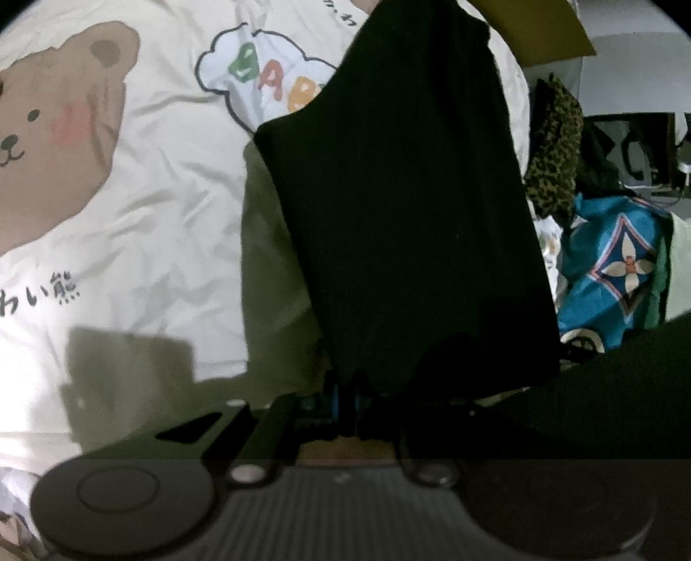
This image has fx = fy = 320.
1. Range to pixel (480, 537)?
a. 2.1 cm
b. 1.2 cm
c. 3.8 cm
c.
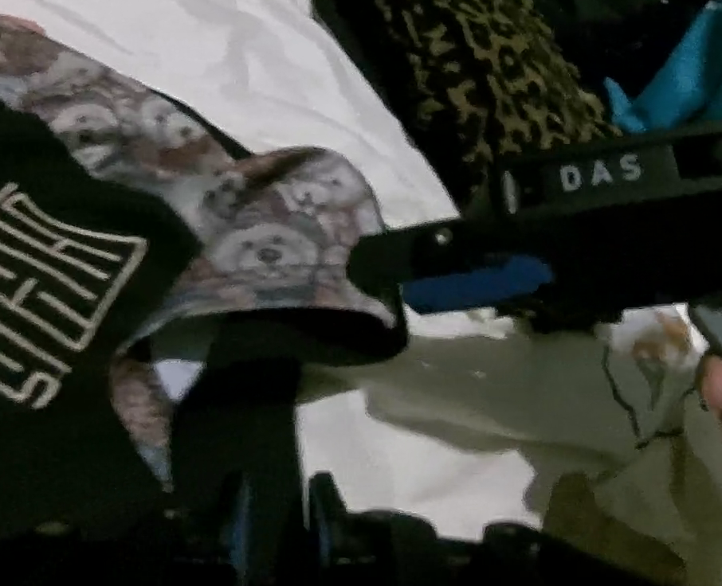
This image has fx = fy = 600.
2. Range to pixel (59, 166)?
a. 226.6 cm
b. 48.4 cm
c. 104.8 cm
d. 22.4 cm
d.
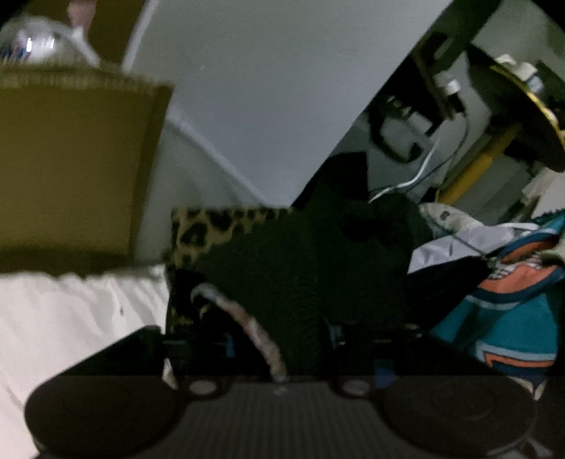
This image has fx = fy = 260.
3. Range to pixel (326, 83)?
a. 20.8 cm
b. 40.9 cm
a.
